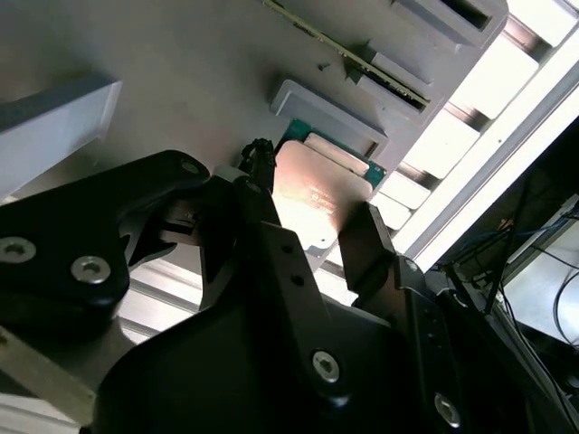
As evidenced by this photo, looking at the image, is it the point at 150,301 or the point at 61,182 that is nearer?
the point at 61,182

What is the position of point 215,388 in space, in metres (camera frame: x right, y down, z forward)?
(-0.012, 0.029, 0.060)

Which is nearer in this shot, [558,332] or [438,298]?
[438,298]

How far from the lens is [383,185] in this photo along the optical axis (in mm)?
204

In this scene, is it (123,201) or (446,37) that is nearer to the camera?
(123,201)

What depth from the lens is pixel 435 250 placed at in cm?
22.8

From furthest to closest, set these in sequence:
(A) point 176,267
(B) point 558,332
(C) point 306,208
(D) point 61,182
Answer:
(B) point 558,332, (A) point 176,267, (D) point 61,182, (C) point 306,208

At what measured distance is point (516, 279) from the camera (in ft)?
3.773

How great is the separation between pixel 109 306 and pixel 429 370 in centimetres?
6.5

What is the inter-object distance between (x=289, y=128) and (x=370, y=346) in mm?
88

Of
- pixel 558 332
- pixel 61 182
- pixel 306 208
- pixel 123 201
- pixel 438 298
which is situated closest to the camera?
pixel 123 201

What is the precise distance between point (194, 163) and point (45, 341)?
0.065m

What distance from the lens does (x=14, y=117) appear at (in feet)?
0.368

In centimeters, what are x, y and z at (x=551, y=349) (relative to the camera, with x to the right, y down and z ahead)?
(108.0, 55.6, 145.4)

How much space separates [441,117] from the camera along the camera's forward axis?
0.602 ft

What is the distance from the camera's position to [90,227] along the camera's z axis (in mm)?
75

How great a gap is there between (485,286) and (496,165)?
121.9 cm

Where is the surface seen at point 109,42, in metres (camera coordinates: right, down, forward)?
(-0.082, -0.079, 0.162)

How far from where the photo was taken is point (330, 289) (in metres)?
0.247

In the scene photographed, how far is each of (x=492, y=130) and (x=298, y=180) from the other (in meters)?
0.115

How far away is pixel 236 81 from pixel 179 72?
0.027 metres

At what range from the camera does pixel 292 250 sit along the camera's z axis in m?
0.090

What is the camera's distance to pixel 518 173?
0.654ft
